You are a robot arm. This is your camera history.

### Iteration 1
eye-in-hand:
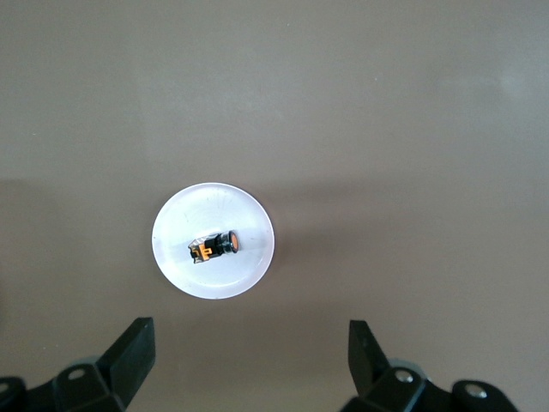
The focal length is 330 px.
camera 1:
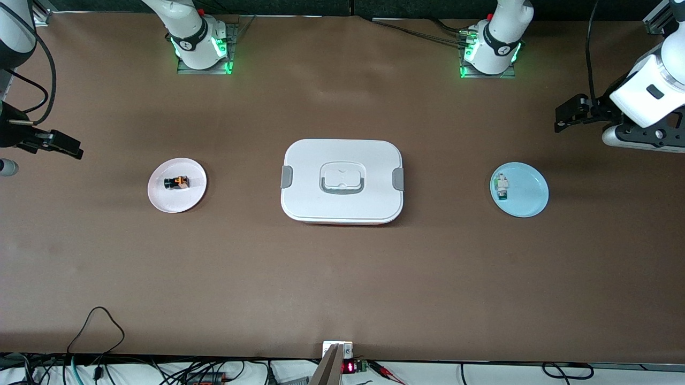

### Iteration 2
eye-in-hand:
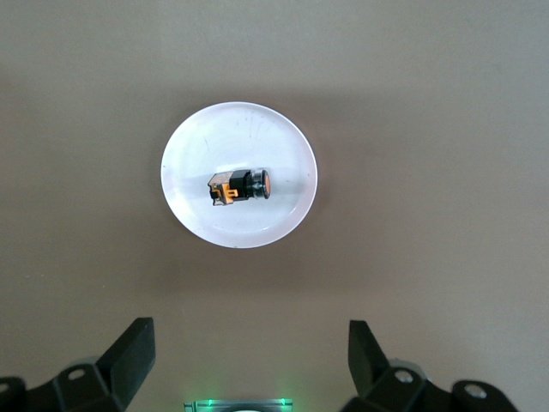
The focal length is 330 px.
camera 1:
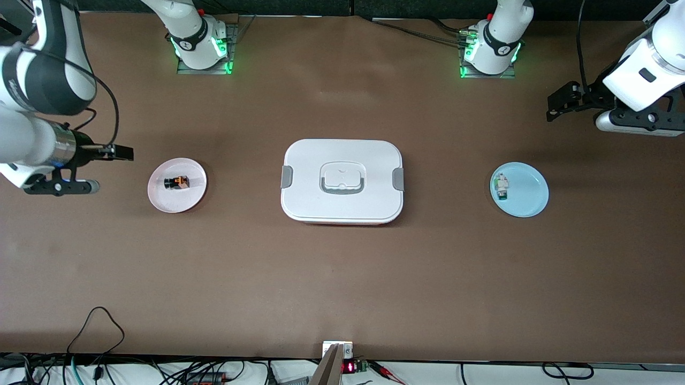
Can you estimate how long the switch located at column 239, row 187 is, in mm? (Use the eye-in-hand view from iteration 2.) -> 70
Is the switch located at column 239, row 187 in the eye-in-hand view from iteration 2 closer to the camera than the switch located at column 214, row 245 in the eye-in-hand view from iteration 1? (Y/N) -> Y
